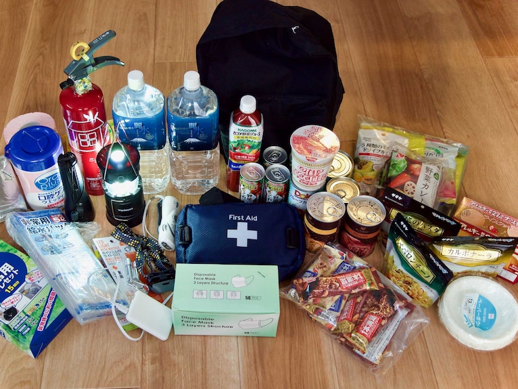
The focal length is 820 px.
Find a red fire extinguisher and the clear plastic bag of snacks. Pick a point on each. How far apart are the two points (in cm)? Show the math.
Red fire extinguisher: at (86, 109), depth ≈ 156.6 cm
Clear plastic bag of snacks: at (357, 307), depth ≈ 150.9 cm
Offset across the image ≈ 62.8 cm
Depth offset = 156.6 - 150.9 = 5.7 cm
Total distance = √(offset across the image² + depth offset²) = √(62.8² + 5.7²) = 63.1 cm
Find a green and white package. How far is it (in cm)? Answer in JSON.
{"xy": [9, 297], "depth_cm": 152.0}
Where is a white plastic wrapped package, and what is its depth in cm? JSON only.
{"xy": [64, 262], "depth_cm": 153.9}
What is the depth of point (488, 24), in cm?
211.8
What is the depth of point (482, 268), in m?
1.546
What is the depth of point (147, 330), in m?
1.476
